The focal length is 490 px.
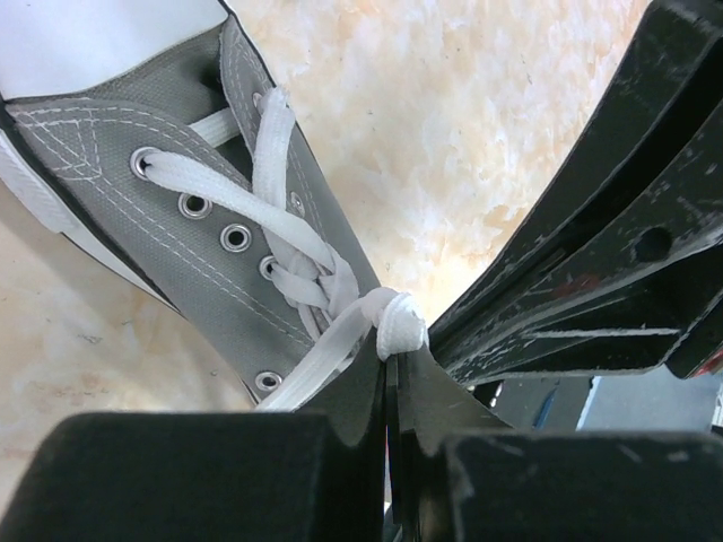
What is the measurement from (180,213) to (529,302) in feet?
0.335

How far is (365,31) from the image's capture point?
0.241m

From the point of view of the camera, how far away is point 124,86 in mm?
132

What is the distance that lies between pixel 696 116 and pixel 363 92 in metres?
0.163

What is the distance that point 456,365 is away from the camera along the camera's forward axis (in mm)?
143

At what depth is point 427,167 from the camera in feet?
0.903

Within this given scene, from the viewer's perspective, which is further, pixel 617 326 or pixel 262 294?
pixel 262 294

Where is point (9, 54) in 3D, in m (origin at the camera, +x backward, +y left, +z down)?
(-0.122, 0.084, -0.052)

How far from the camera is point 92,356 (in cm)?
17.1

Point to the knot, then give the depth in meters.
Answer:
(321, 282), 0.152 meters

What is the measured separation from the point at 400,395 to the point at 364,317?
1.70 inches

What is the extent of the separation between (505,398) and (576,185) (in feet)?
0.779

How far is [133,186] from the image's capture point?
0.447ft

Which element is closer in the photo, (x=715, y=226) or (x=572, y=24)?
(x=715, y=226)

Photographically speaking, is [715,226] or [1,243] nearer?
[715,226]

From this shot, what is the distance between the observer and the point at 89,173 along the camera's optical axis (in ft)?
0.432

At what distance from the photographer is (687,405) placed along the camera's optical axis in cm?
61.3

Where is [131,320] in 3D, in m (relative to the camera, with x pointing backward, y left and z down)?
(-0.178, 0.081, 0.017)
